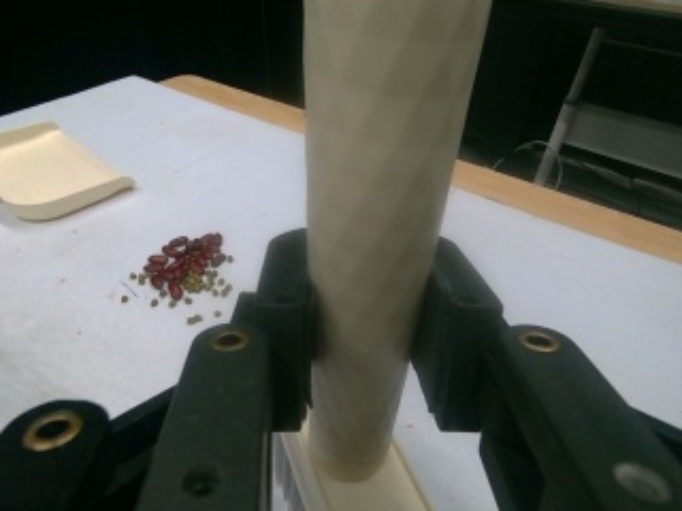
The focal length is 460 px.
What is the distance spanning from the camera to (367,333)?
3.47 inches

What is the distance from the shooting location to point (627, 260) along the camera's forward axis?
1.285 ft

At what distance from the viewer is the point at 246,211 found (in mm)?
417

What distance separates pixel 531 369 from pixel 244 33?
5.360ft

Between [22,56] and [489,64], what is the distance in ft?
4.905

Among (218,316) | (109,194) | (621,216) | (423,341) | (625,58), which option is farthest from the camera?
(625,58)

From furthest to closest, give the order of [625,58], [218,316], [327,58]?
[625,58] > [218,316] > [327,58]

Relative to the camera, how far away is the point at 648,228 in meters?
0.466

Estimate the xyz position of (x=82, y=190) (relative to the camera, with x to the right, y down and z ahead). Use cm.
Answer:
(-22.9, -5.8, 39.9)

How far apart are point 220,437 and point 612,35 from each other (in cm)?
169.4

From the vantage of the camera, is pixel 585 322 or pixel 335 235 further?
pixel 585 322

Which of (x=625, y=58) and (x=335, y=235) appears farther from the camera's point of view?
(x=625, y=58)

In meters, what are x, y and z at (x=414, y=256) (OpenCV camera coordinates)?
(0.012, 0.000, 0.080)

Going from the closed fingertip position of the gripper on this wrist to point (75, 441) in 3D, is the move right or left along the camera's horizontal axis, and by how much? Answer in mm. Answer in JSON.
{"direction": "left", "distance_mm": 37}

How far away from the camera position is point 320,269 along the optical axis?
0.274ft

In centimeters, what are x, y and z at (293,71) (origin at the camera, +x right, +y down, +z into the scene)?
(-16.2, -61.8, 154.5)

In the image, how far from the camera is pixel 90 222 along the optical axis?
39.0 centimetres

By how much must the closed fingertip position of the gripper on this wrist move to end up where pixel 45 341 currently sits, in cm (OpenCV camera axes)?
(-19.5, 4.9, 17.7)

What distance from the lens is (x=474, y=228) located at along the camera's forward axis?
417mm

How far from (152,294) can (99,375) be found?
0.072m

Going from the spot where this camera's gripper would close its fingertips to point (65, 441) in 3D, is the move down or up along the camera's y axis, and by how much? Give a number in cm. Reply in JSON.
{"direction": "down", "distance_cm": 1.7}

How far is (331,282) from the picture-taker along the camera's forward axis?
0.272 feet

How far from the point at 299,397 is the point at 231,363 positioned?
21mm

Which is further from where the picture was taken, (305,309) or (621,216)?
(621,216)

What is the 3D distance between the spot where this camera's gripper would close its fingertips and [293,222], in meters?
0.303

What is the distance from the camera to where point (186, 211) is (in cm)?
41.1
